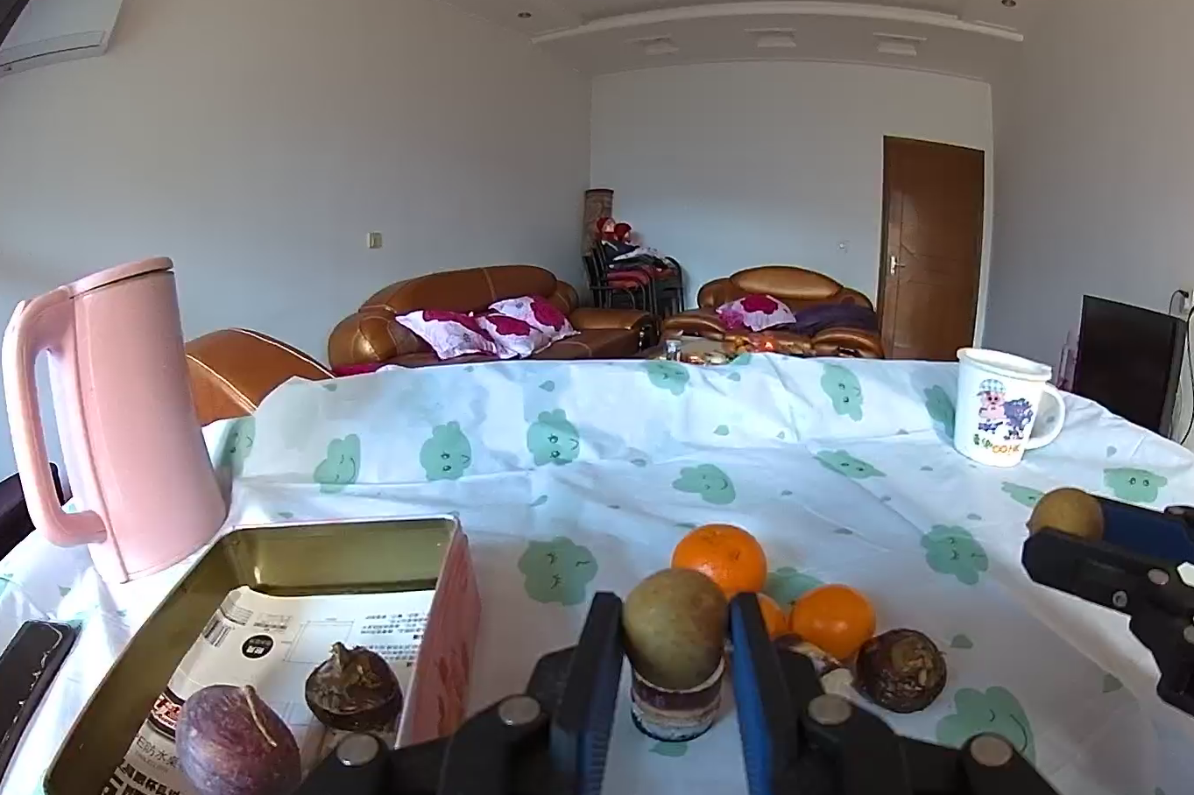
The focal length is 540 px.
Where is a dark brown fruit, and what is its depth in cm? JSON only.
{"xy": [901, 671], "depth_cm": 19.0}
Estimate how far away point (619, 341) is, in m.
3.295
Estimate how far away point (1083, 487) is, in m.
0.386
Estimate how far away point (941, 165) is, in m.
3.510
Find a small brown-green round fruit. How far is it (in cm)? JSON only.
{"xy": [673, 611], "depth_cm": 10.6}
